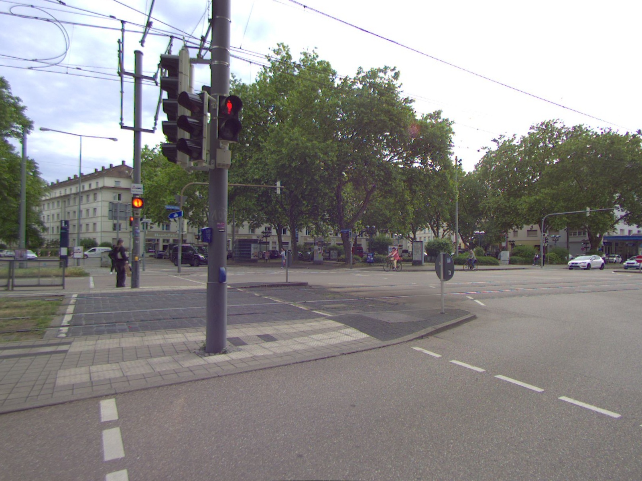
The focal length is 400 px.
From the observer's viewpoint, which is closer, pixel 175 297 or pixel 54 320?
pixel 54 320

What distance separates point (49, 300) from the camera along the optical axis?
34.7 feet

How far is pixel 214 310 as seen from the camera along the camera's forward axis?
513 cm

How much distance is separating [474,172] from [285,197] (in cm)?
4114

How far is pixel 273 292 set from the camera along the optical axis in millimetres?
12571

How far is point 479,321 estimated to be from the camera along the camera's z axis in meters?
8.06

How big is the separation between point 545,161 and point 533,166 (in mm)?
5371

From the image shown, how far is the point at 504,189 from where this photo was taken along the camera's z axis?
262ft

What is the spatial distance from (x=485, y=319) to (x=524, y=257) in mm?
45987

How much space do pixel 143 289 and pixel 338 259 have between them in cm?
3506

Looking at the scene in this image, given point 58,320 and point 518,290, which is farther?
point 518,290

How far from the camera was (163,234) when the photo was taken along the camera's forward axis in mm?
76927

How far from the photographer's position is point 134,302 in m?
10.1

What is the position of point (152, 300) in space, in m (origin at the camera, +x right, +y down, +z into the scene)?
(-4.47, 1.52, 10.42)

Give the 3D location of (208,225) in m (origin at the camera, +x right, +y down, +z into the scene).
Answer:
(-1.47, -0.19, 5.14)

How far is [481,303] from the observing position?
10541 mm

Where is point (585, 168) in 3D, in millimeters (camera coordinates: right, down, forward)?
(39134, -10212, 58652)

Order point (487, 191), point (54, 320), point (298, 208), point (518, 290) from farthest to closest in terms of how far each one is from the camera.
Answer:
1. point (487, 191)
2. point (298, 208)
3. point (518, 290)
4. point (54, 320)

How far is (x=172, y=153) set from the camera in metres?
4.77

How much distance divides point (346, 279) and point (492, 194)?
61024 millimetres

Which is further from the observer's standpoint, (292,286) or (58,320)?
(292,286)

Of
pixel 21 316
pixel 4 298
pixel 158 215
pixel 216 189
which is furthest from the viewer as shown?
pixel 158 215

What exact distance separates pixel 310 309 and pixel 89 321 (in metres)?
4.47
